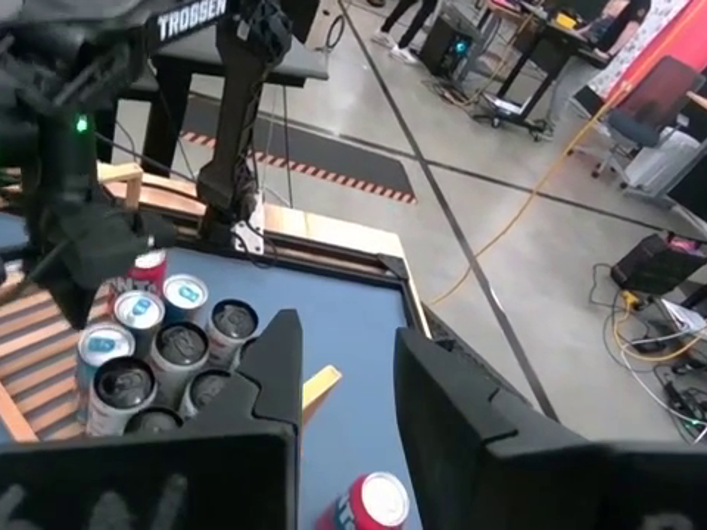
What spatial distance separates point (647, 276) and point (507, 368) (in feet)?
5.114

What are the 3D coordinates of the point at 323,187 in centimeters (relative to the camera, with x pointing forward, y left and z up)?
(278.7, 18.1, 45.4)

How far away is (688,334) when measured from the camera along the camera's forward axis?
295.4 cm

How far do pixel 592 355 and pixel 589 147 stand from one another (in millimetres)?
3433

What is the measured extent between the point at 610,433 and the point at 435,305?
0.991m

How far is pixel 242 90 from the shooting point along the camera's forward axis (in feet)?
1.992

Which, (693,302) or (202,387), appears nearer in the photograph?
(202,387)

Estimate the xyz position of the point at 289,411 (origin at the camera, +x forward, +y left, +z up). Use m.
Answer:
(0.063, 0.009, -0.019)

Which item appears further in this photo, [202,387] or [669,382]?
[669,382]

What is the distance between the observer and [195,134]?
2543mm

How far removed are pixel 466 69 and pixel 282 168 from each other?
10.366 ft

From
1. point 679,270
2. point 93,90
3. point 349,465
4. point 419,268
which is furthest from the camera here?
point 679,270

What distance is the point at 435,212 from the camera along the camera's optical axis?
313.4 centimetres

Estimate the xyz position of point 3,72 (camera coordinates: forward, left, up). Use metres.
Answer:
(0.320, 0.250, 0.138)

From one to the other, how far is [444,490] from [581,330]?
3047mm

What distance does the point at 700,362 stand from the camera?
2.859m

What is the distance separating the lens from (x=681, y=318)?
3015mm

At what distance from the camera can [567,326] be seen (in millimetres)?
2803

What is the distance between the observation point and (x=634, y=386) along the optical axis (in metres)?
2.623

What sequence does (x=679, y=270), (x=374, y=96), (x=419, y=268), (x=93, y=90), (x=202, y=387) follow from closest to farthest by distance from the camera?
(x=93, y=90), (x=202, y=387), (x=419, y=268), (x=679, y=270), (x=374, y=96)

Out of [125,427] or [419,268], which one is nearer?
[125,427]

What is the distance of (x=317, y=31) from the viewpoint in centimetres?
488.4

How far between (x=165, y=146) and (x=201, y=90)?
2.001 metres
